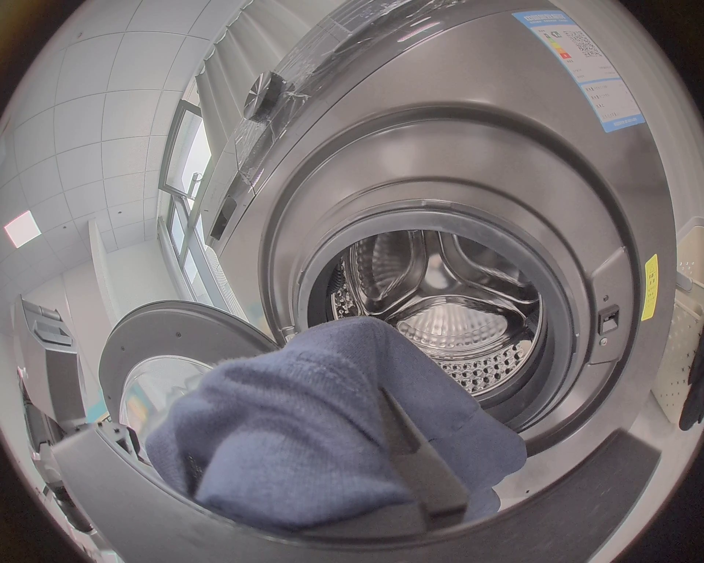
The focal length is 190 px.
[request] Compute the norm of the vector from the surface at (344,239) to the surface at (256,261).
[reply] About 15.4 cm.
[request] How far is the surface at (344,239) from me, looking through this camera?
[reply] About 17.1 cm.
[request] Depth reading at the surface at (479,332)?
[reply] About 41.0 cm.
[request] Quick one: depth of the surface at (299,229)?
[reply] About 20.3 cm.
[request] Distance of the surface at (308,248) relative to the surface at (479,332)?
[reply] About 44.7 cm.
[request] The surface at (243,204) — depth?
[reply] About 22.0 cm.
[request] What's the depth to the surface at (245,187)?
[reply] About 20.5 cm.
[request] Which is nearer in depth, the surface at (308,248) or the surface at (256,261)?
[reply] The surface at (308,248).
